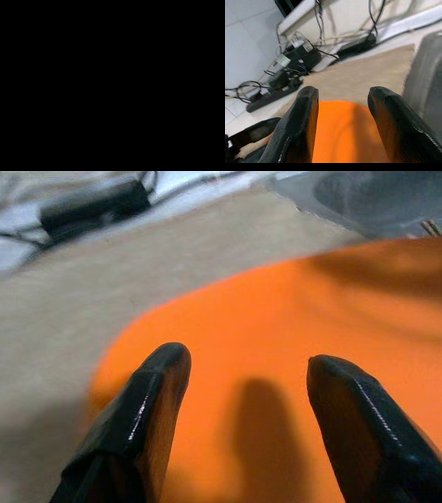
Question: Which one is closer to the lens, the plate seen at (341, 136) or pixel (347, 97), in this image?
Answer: The plate seen at (341, 136) is in front.

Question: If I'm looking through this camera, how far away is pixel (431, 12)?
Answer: Pixel (431, 12) sits about 333 mm away.

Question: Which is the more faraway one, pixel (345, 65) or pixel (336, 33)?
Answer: I'd go with pixel (336, 33).

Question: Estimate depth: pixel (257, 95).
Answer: 565 mm, roughly.

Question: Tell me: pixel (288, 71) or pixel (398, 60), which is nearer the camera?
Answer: Closer: pixel (398, 60)

